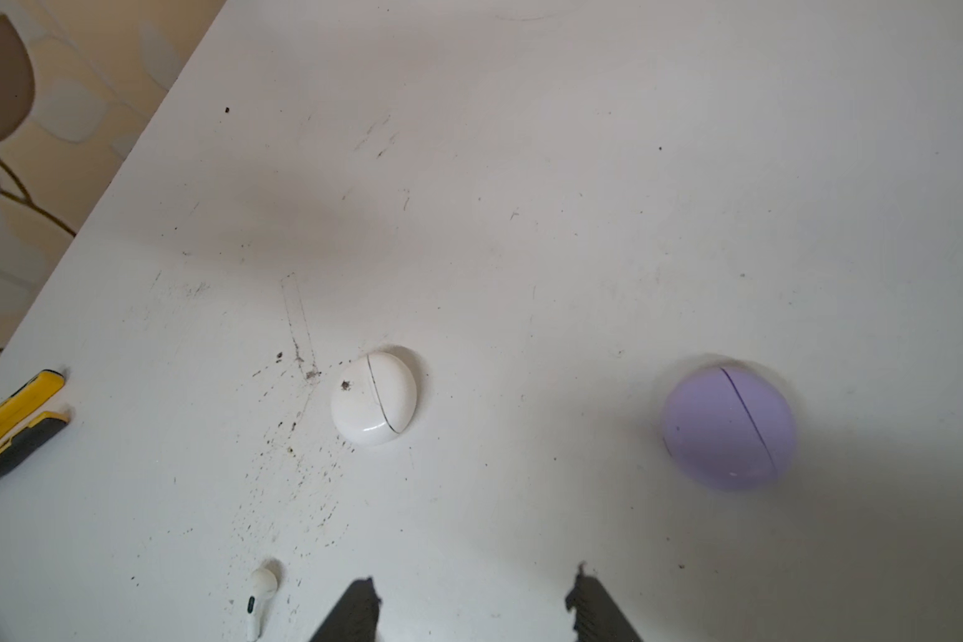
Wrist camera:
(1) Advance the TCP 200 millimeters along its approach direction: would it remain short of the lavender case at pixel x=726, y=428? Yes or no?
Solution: no
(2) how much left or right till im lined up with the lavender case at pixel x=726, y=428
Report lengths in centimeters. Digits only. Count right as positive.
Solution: 10.7
